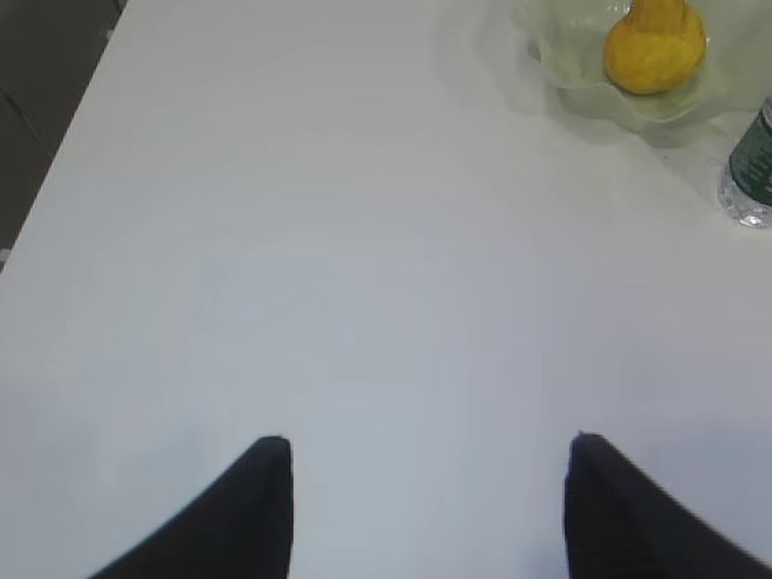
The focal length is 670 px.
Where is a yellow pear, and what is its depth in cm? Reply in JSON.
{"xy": [656, 47], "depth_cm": 50.4}
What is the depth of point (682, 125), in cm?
52.7
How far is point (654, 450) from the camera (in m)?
0.402
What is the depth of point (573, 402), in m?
0.416
